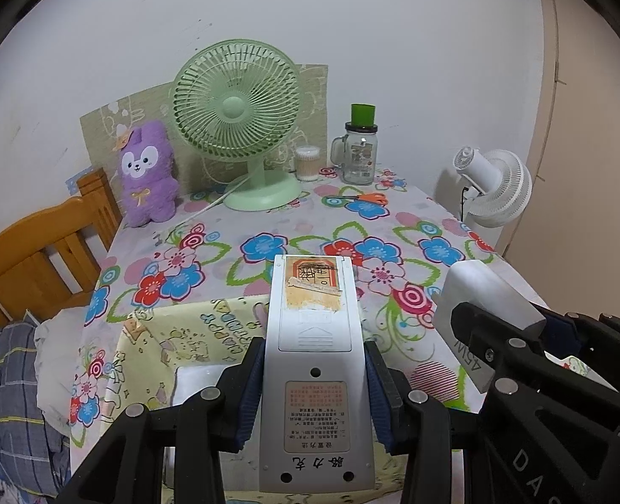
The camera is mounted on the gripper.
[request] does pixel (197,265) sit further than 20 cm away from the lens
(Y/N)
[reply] Y
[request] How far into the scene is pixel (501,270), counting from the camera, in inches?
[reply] 14.1 in
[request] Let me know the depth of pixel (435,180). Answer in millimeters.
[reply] 845 mm
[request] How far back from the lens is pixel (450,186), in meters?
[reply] 0.881 m
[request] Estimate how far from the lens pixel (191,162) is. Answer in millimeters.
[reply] 550 mm
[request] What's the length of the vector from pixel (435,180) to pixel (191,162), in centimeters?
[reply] 79.2 cm
